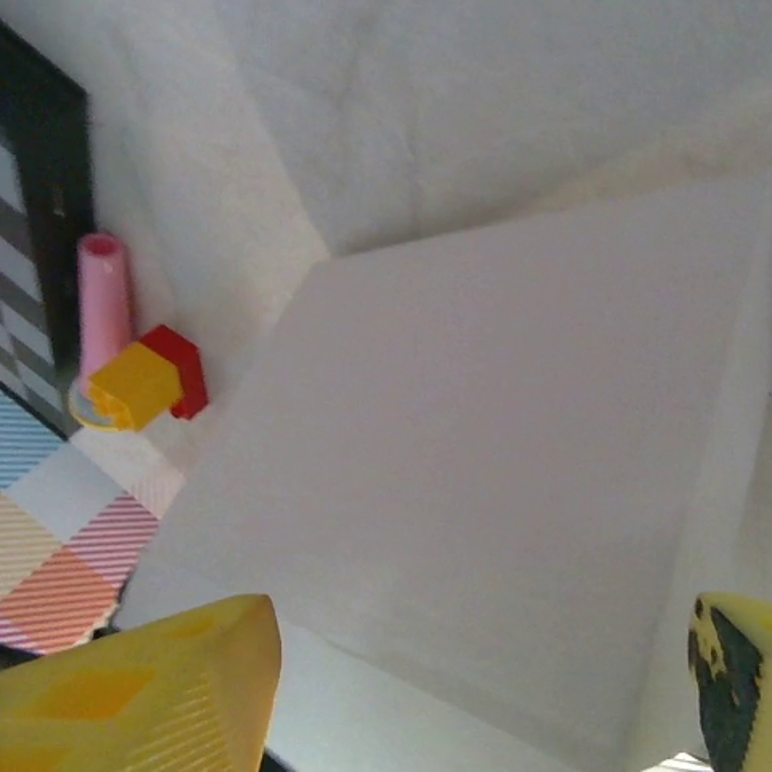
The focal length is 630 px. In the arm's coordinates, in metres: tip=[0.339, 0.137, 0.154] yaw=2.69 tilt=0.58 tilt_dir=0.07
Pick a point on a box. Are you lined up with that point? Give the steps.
Box: at (512, 481)
Going straight down, the gripper lands at: (618, 392)
Gap right in the picture ≈ -0.015 m
Gap up in the picture ≈ -0.017 m
Picture right, in the arm's axes = (cos(yaw), sin(yaw)) = (cos(2.69), sin(2.69)) = (-0.900, 0.436)
Picture up, in the arm's axes = (-sin(yaw), cos(yaw)) = (-0.436, -0.900)
Move = gap right × picture right + gap up × picture up = -0.015 × (-0.900, 0.436) + (-0.017) × (-0.436, -0.900) = (0.021, 0.009) m
Target = tip + move = (0.339, 0.137) + (0.021, 0.009) = (0.360, 0.146) m
Distance to move = √(0.021² + 0.009²) = 0.023 m
Lined up (within 0.02 m)? 0.023 ≥ 0.02, so no
